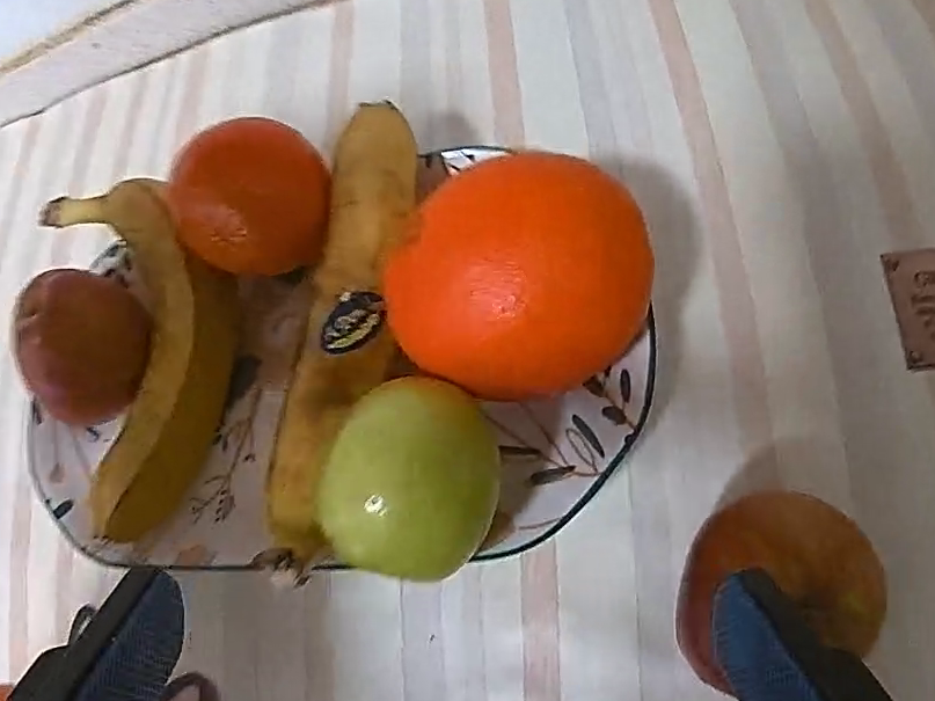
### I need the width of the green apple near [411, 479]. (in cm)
About 5.0 cm.

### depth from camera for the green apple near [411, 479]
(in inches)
About 7.7 in.

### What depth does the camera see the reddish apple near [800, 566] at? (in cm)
About 17.4 cm.

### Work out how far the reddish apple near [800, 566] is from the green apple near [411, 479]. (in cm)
About 11.0 cm.

